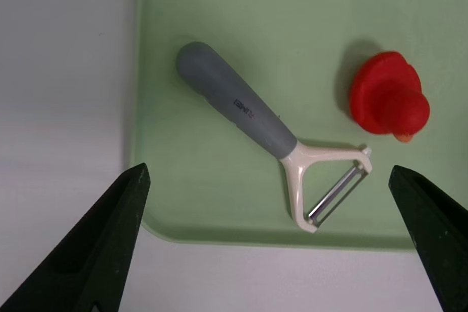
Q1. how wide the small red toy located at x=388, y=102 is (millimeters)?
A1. 49 millimeters

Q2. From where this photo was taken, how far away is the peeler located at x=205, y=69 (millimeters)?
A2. 171 millimeters

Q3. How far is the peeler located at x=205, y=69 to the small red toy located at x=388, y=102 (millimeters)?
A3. 105 millimeters

